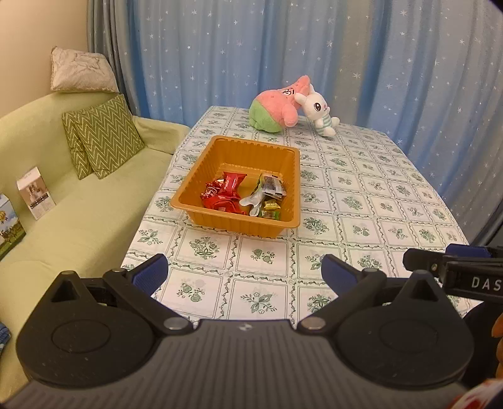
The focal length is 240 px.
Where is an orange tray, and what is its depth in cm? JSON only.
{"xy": [248, 154], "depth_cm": 57.4}
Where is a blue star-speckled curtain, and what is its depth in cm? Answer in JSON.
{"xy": [314, 47], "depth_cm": 84.9}
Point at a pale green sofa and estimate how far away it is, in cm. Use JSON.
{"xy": [63, 220], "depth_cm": 80.4}
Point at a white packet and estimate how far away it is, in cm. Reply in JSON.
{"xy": [253, 199], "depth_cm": 46.1}
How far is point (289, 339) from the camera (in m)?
0.054
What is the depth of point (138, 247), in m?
0.377
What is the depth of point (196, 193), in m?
0.459
